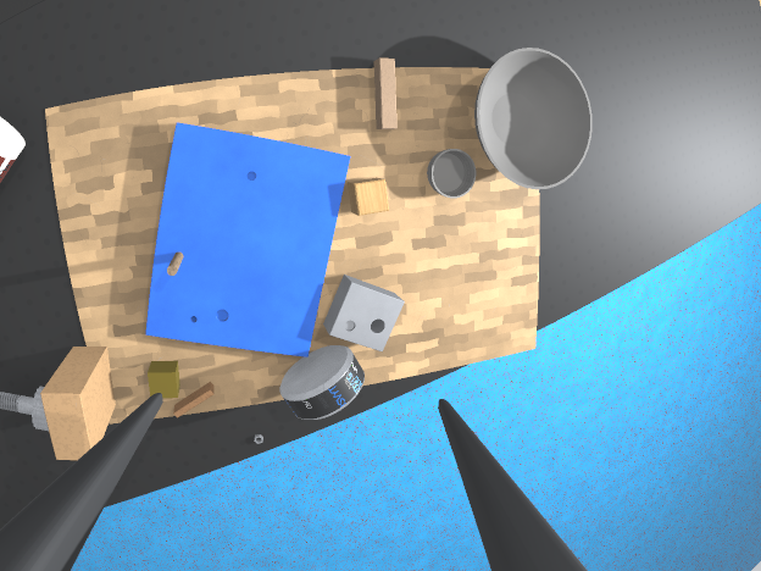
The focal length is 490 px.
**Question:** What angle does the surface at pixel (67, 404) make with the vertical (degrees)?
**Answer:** About 90°.

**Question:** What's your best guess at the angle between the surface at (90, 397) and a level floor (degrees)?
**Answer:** About 90°.

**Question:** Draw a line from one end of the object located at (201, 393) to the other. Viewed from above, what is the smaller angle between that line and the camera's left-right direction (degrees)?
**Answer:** About 30°.

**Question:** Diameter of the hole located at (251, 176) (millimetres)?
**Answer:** About 9mm.

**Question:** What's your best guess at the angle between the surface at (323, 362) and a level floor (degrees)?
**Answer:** About 90°.

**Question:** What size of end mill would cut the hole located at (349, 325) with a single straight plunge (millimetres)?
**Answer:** About 12mm.

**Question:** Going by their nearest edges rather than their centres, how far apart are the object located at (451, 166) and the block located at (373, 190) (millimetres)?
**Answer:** About 52mm.

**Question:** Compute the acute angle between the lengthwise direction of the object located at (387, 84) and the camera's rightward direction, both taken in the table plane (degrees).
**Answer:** About 89°.

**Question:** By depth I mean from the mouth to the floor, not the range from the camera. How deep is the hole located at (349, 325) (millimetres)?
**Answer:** About 3mm.

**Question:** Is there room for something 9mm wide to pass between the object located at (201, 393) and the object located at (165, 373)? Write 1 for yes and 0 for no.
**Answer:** 1

